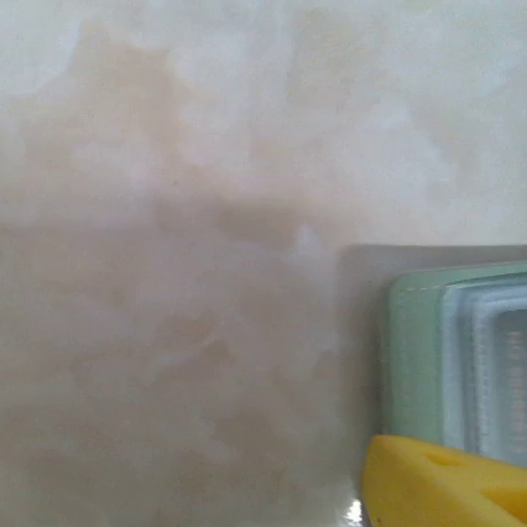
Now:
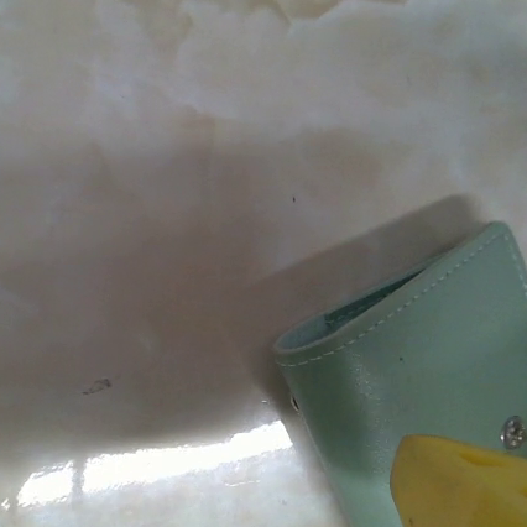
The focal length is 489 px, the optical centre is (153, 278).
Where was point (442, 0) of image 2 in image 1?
out of view
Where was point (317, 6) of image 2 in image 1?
out of view
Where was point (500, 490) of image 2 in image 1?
on the gripper
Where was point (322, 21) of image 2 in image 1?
out of view
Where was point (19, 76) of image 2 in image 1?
out of view
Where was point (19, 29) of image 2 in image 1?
out of view
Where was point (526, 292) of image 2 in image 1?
out of view
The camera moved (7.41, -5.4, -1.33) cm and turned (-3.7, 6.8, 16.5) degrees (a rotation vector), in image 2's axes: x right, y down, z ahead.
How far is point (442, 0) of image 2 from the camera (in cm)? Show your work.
In image 1: out of view, so can't triangulate
Depth by eye ≈ 13.5 cm
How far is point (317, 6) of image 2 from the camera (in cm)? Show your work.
In image 1: out of view, so can't triangulate
Depth by eye ≈ 13.1 cm
